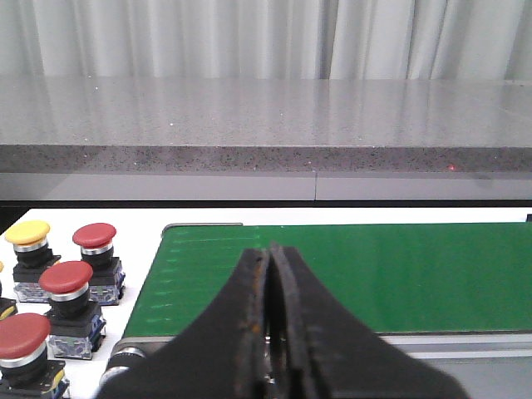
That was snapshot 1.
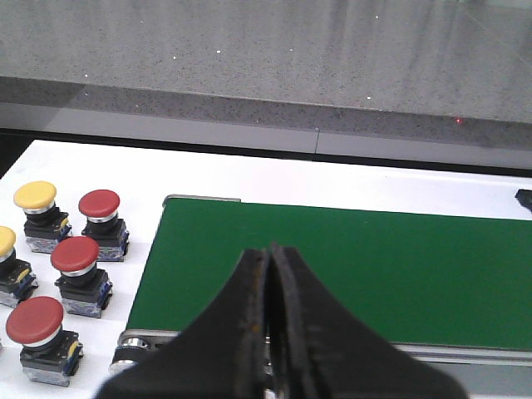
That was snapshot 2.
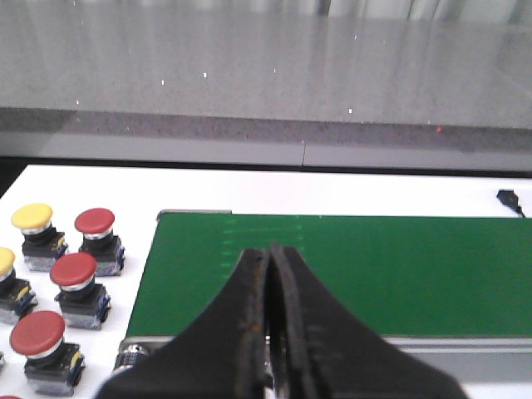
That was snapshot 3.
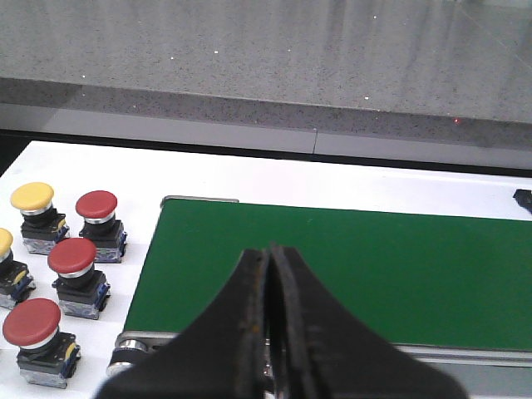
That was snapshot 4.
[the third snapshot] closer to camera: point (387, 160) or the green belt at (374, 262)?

The green belt at (374, 262).

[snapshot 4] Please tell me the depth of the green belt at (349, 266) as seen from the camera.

Approx. 36.7 cm.

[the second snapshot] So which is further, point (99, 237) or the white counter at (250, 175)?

The white counter at (250, 175).

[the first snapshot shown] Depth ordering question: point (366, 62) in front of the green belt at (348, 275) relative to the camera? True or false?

False.

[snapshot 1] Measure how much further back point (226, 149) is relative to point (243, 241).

Approx. 18.5 cm.

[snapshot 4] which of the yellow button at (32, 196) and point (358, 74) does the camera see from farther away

Point (358, 74).

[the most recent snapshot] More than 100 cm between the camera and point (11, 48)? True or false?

False.

